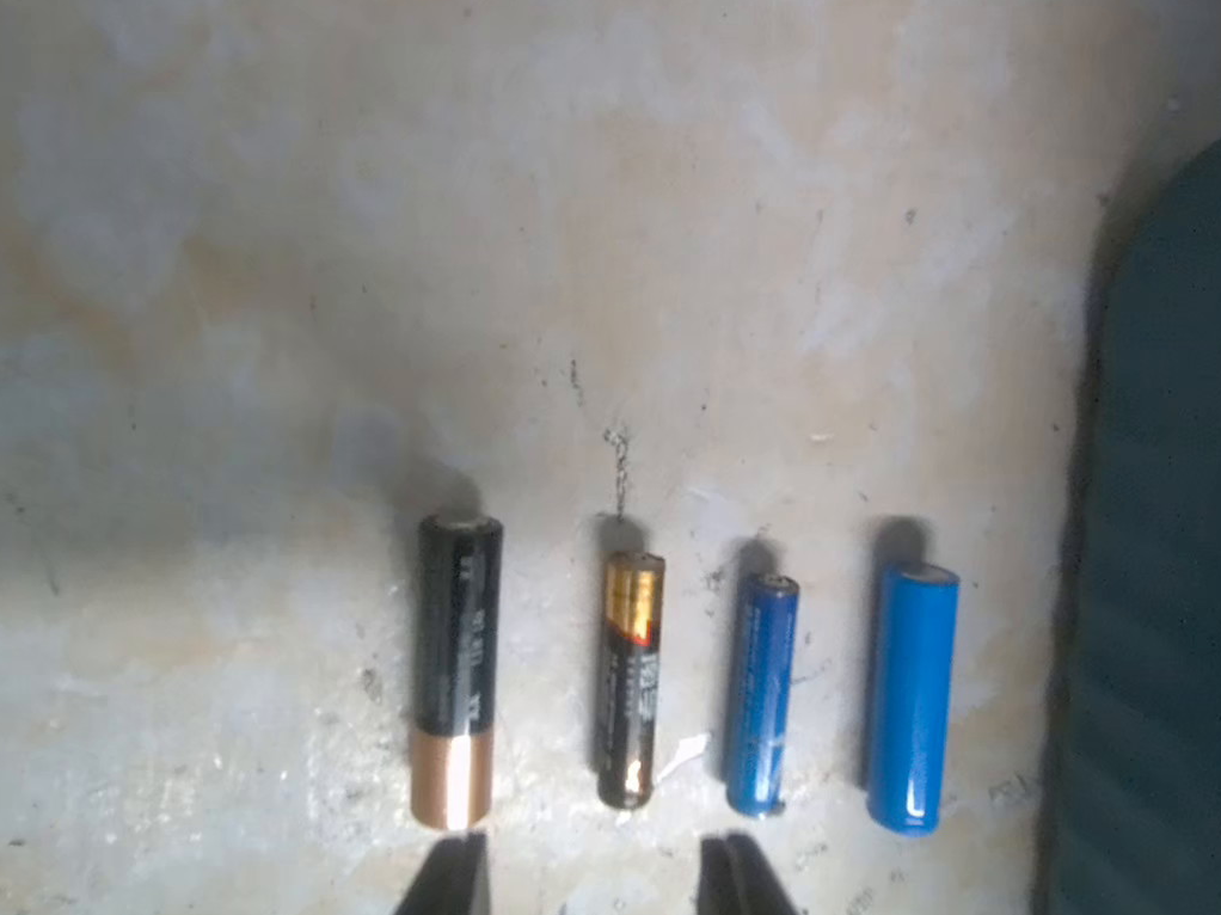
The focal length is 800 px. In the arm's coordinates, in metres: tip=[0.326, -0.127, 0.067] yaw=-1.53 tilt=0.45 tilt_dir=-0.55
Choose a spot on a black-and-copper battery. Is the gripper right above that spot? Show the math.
Black-and-copper battery: pixel (631, 573)
Where the gripper would land: (543, 685)
Gap right in the image: about 0.014 m
Gap up in the image: about 0.020 m
Image right, in the arm's axes = (cos(yaw), sin(yaw)) = (cos(-1.53), sin(-1.53)) = (0.041, -0.999)
Image up, in the arm's axes = (-sin(yaw), cos(yaw)) = (0.999, 0.041)
Move = gap right * image right + gap up * image up = 0.014 * (0.041, -0.999) + 0.020 * (0.999, 0.041) = (0.021, -0.013) m
New position = tip + move = (0.326, -0.127) + (0.021, -0.013) = (0.347, -0.140) m
Length of the move = sqrt(0.021^2 + (-0.013)^2) = 0.025 m
Lined up (within 0.02 m)? 0.025 >= 0.02, so no
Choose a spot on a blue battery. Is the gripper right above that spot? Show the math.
Blue battery: pixel (918, 588)
Where the gripper would land: (543, 685)
Gap right in the image: about 0.069 m
Gap up in the image: about 0.014 m
Image right, in the arm's axes = (cos(yaw), sin(yaw)) = (cos(-1.53), sin(-1.53)) = (0.041, -0.999)
Image up, in the arm's axes = (-sin(yaw), cos(yaw)) = (0.999, 0.041)
Move = gap right * image right + gap up * image up = 0.069 * (0.041, -0.999) + 0.014 * (0.999, 0.041) = (0.017, -0.068) m
New position = tip + move = (0.326, -0.127) + (0.017, -0.068) = (0.343, -0.195) m
Length of the move = sqrt(0.017^2 + (-0.068)^2) = 0.070 m
Lined up (within 0.02 m)? 0.070 >= 0.02, so no
